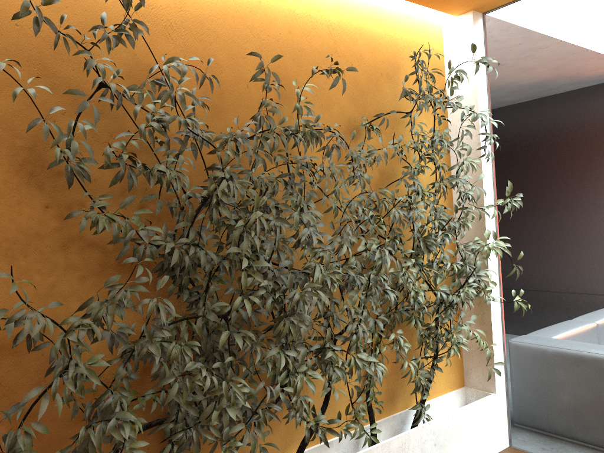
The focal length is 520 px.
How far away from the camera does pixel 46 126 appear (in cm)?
196

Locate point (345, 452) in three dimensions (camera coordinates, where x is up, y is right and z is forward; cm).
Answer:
(-130, 25, 301)

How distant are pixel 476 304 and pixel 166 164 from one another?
235cm

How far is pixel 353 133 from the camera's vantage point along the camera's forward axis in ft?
8.94

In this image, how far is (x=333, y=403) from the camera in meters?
2.99

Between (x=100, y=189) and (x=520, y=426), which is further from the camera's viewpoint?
(x=520, y=426)

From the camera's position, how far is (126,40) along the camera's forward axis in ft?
7.67

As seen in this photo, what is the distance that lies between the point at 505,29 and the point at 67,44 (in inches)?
128

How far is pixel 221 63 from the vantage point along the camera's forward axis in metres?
2.63

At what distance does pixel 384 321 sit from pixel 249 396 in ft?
3.62

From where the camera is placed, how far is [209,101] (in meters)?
2.58

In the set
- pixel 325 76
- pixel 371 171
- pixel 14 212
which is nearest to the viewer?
pixel 14 212

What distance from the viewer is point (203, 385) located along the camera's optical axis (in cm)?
196

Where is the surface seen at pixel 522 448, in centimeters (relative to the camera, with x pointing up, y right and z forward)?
(-152, 151, 358)

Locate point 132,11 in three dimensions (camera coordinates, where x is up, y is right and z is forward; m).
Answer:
(0.97, -0.76, 2.36)

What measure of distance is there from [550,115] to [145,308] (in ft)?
18.8

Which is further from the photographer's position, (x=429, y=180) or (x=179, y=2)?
(x=429, y=180)

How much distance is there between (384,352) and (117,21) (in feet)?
7.72

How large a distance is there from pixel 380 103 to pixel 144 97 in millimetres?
1598

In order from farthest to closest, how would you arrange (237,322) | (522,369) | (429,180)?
1. (522,369)
2. (429,180)
3. (237,322)

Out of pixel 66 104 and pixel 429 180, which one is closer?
pixel 66 104

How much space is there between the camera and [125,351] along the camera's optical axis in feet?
6.65

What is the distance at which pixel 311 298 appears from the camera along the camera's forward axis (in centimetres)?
224
